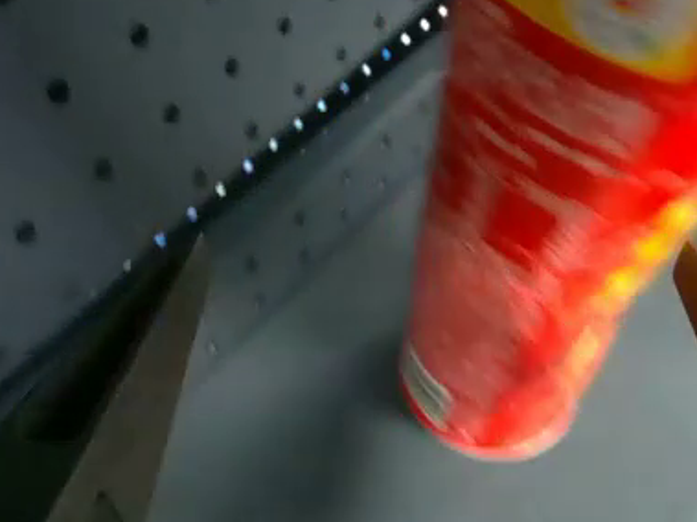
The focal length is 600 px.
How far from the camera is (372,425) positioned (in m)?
0.22

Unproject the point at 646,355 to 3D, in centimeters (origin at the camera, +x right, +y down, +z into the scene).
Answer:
(11.9, 3.8, 23.0)

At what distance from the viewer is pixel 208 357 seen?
0.751 feet

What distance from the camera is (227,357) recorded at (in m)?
0.23

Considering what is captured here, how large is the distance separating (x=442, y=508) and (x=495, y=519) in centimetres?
1.8

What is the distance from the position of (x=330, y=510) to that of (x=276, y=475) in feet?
0.07

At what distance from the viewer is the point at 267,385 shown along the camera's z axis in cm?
22.4

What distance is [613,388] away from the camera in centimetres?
22.2

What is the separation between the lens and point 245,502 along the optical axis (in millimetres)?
202

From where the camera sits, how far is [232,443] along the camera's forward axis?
0.696 ft

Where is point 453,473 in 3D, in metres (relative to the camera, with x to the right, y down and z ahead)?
(0.037, 0.074, 0.206)

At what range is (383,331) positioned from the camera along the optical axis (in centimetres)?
23.9

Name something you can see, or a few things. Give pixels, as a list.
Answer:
- can [550, 219]
